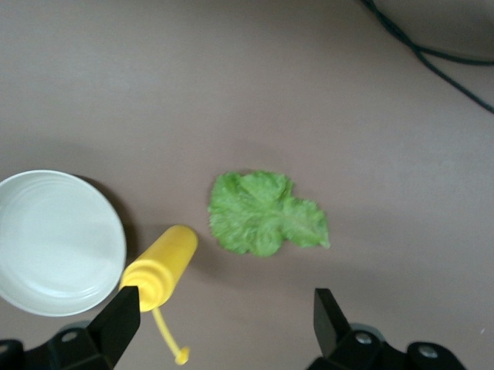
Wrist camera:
How much distance separates the camera from the green lettuce leaf in inches?
=> 15 inches.
What's the actual width across the green lettuce leaf in inches?
=> 4 inches.
How long is the green lettuce leaf in reality in inches?
=> 6 inches.
Distance of the yellow squeeze bottle from the lens in inches?
=> 11 inches.
